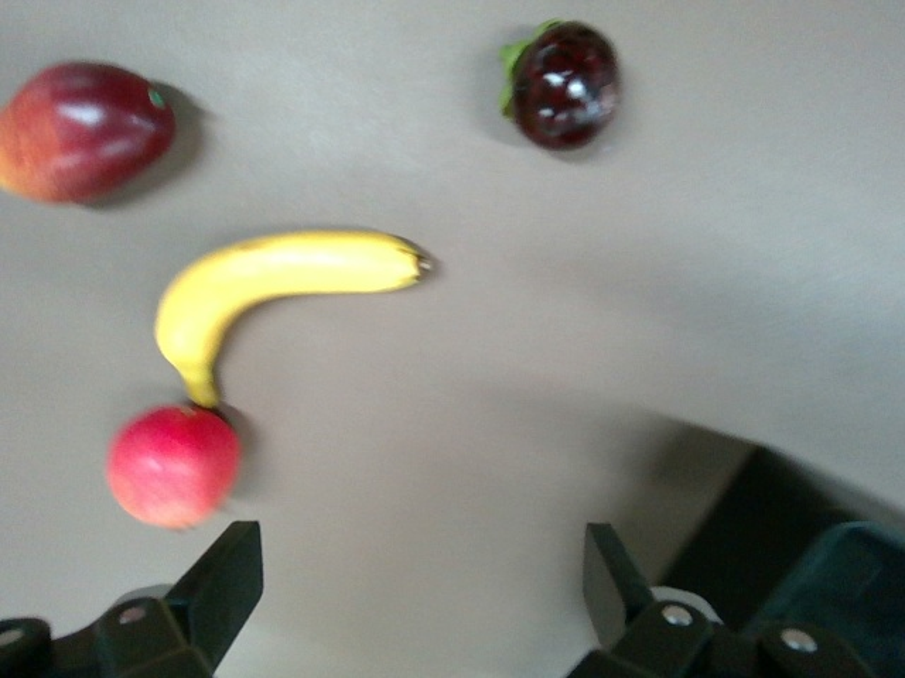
**Question:** how far forward along the tool axis is the red fruit at (82, 126) relative to the finger tips
A rough figure will do. Reply in plain English.
**Answer:** Counting only the direction the gripper points, the red fruit at (82, 126) is ahead of the jaw tips by 15 cm.

**Question:** In the left-right direction, how far is the red fruit at (82, 126) from the fingers? A rough figure will do. Reply in plain English.
**Answer:** Relative to the jaws, the side-to-side position of the red fruit at (82, 126) is 19 cm left.

**Question:** In gripper coordinates, how is the banana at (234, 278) offset from the fingertips? A rough figure will do. Reply in plain English.
**Answer:** Getting the fingertips onto the banana requires moving 12 cm left, 9 cm up and 17 cm forward.

**Question:** In the eye-in-hand camera, how far vertically is the red fruit at (82, 126) from the gripper's approach line? A rough figure will do. Reply in plain English.
**Answer:** The up/down move of the end effector in its own frame that lines it up with the red fruit at (82, 126) is 17 cm up.

